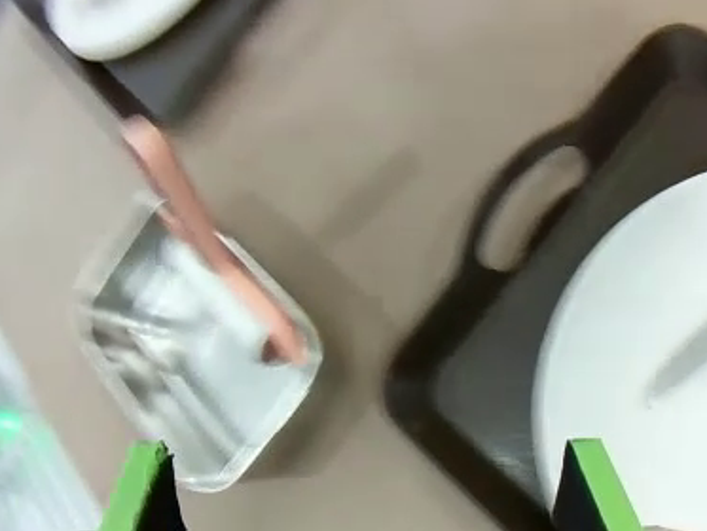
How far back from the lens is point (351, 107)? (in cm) 48
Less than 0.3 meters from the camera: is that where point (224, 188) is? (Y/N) N
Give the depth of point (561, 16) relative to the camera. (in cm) 42
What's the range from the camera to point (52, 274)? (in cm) 59
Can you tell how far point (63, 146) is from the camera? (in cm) 63
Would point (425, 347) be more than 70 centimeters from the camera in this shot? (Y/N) N
